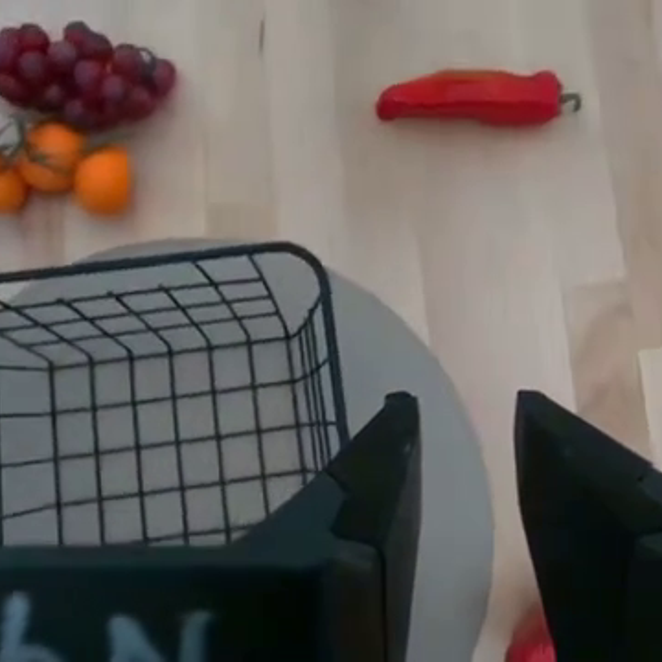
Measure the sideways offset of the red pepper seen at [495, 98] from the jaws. Close to 5.7 centimeters right.
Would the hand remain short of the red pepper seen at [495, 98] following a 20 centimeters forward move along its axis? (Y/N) Y
